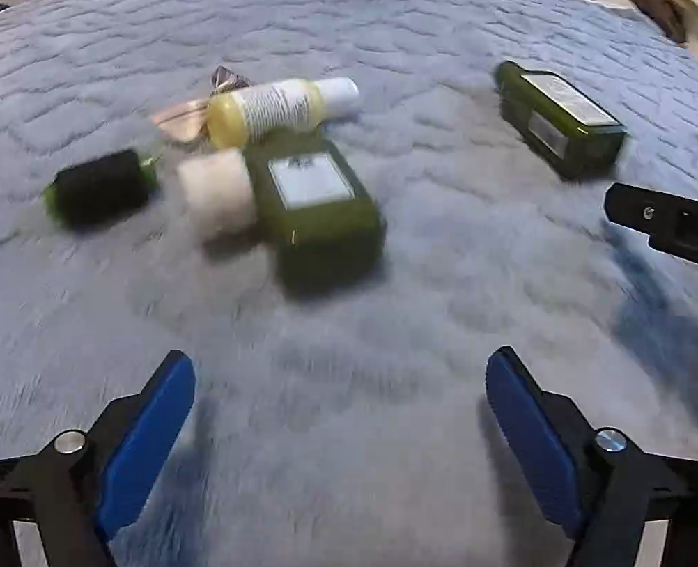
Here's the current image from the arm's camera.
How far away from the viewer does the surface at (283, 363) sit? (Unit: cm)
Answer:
Estimated at 14.1 centimetres.
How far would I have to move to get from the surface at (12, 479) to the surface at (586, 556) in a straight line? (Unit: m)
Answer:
~0.101 metres
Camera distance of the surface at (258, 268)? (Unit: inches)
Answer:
6.4 inches.
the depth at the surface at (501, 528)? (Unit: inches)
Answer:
Close to 4.4 inches.
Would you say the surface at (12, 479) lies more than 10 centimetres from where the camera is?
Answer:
No
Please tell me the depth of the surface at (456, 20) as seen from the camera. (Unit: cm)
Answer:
Depth: 35.9 centimetres.
